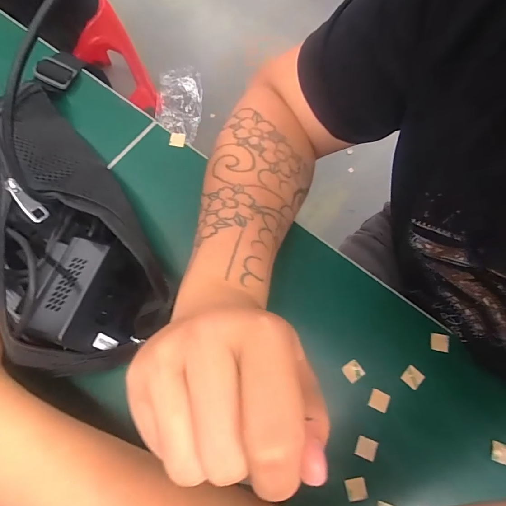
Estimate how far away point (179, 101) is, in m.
1.209
